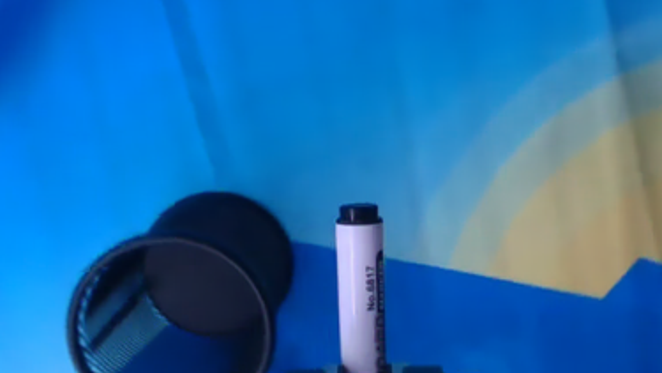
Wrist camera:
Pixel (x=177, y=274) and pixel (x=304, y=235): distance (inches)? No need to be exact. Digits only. 3
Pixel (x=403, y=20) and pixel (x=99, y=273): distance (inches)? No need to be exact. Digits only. 8
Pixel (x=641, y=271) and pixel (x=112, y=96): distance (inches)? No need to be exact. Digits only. 12
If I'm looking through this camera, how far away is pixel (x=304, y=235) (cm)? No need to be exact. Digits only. 44
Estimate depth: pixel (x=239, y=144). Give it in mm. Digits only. 434
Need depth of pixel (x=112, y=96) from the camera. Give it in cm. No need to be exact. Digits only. 43
